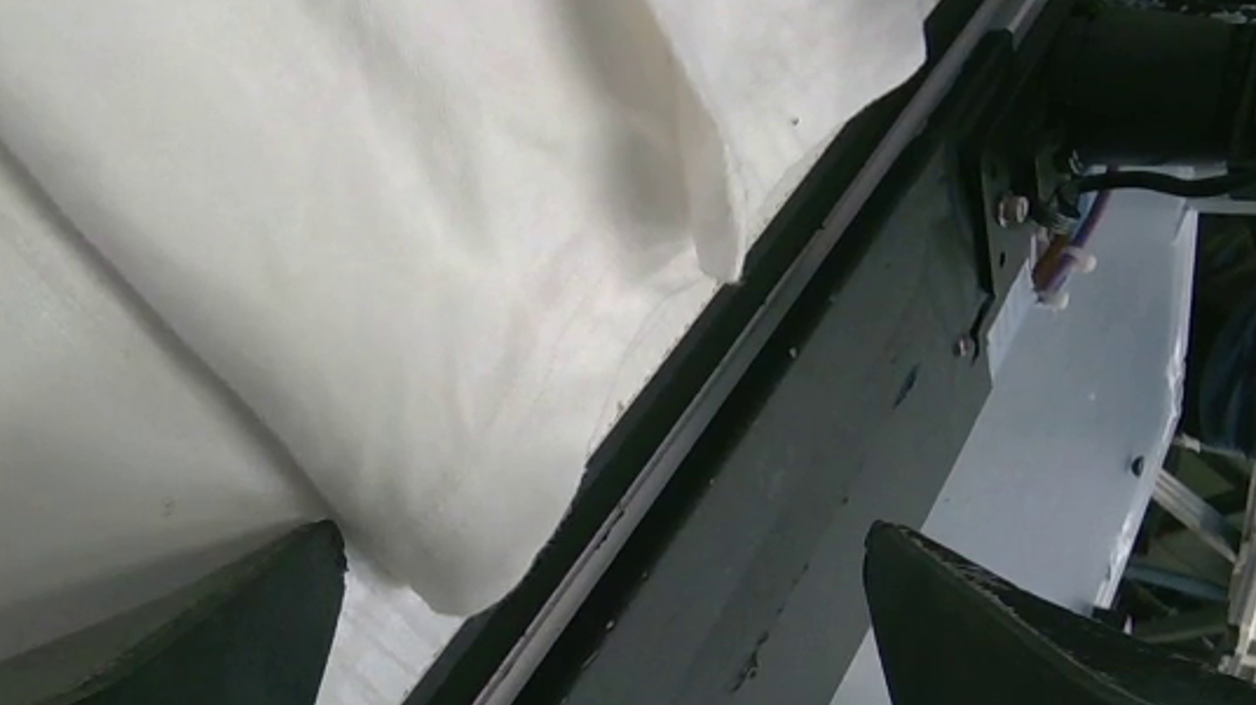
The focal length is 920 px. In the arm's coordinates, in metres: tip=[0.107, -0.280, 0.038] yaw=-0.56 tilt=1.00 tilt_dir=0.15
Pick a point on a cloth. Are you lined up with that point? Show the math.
Cloth: pixel (404, 134)
Going straight down, the gripper lands at: (466, 497)
Gap right in the picture ≈ -0.007 m
Gap up in the picture ≈ 0.063 m
Picture right, in the arm's axes = (cos(yaw), sin(yaw)) = (cos(-0.56), sin(-0.56)) = (0.847, -0.531)
Picture up, in the arm's axes = (-sin(yaw), cos(yaw)) = (0.531, 0.847)
Move = gap right × picture right + gap up × picture up = -0.007 × (0.847, -0.531) + 0.063 × (0.531, 0.847) = (0.028, 0.057) m
Target = tip + move = (0.107, -0.280) + (0.028, 0.057) = (0.135, -0.223) m
Length of the move = √(0.028² + 0.057²) = 0.064 m
Lined up (within 0.02 m)? 0.064 ≥ 0.02, so no
